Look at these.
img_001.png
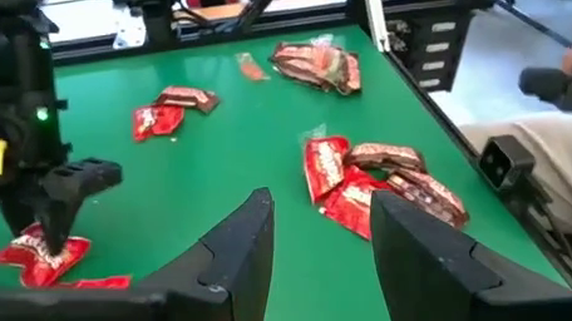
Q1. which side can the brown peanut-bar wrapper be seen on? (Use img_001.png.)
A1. left

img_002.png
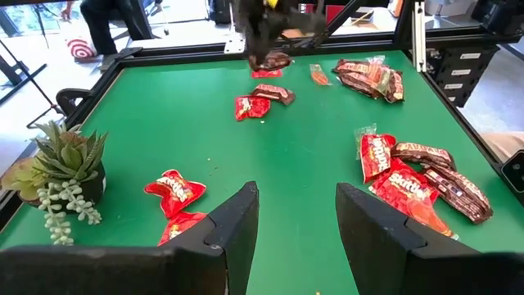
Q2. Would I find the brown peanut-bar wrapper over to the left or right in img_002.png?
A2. right

